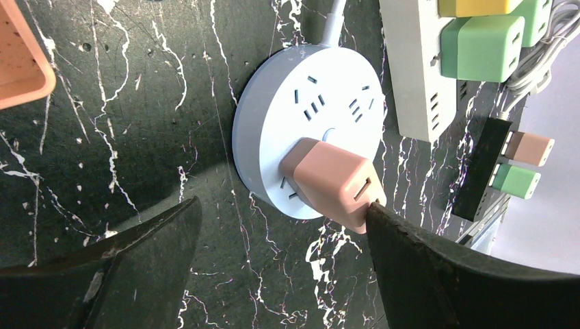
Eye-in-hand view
Find the left/right offset of the socket at (414, 23) relative to the tips of the gripper.
Options: 93 mm to the right | 93 mm to the left
-> 93 mm to the right
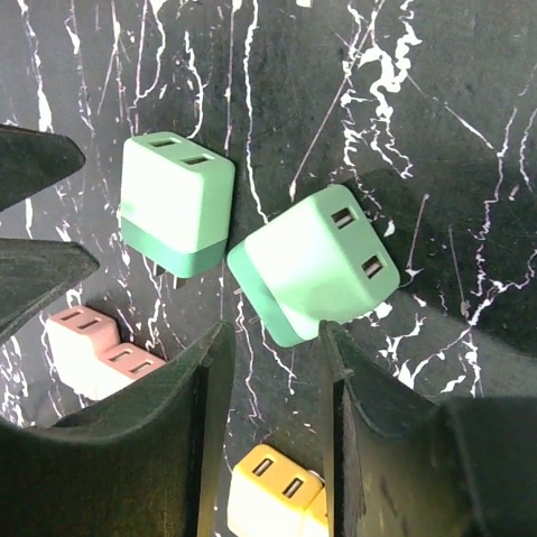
Find the left/right offset of the green socket cube at (313, 268) relative to the tips of the gripper. Measure in mm. A rough figure will do.
-> 12 mm to the right
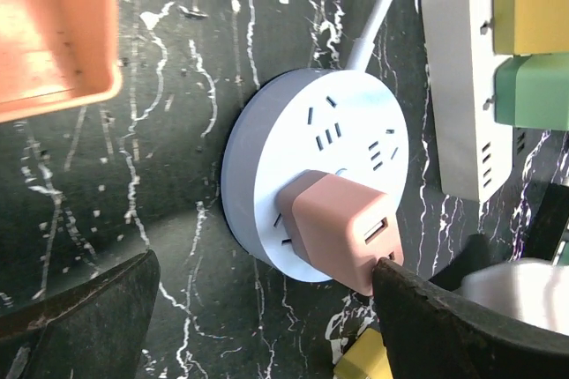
Find the left/right offset of the orange organizer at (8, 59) relative to the tips of the gripper.
Options: 82 mm to the right | 82 mm to the left
-> 82 mm to the left
